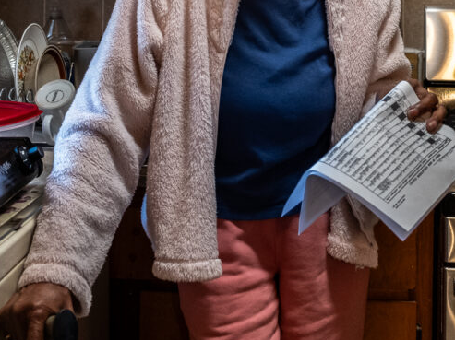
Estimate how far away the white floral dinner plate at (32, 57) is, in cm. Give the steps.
Endpoints: (38, 23), (19, 101)
Actual span: about 18.6 cm
Span in the image = sqrt((38 - 19)^2 + (101 - 23)^2) = 80 px
Focal length: about 820 px
Distance from the camera = focal length * actual span / span in the image = 820 * 18.6 / 80 = 190.7 cm
